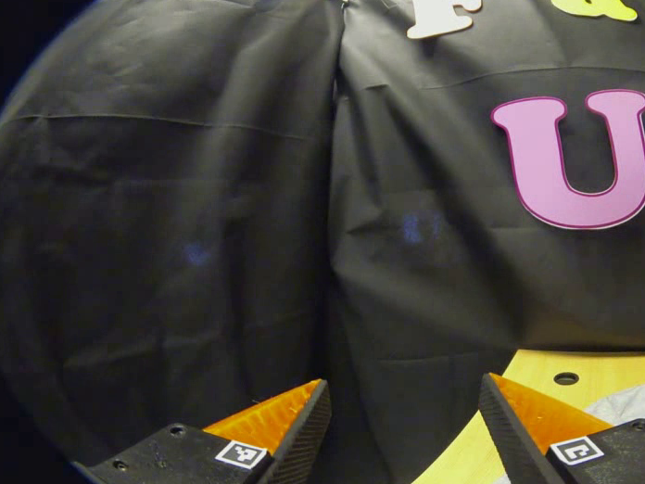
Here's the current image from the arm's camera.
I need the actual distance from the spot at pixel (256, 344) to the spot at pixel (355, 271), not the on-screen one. Roughly 29.6 cm.
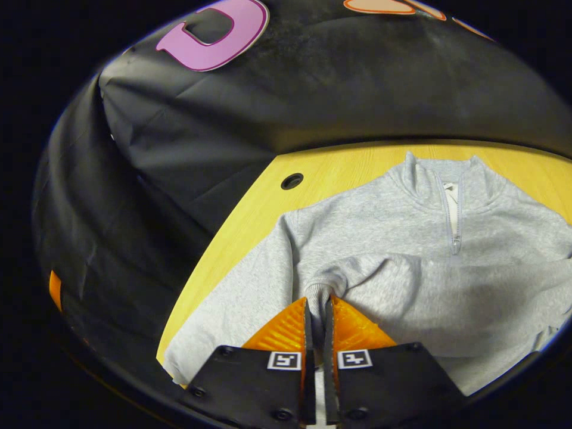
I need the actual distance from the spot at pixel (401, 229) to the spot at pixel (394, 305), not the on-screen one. Roughly 10.8 cm.
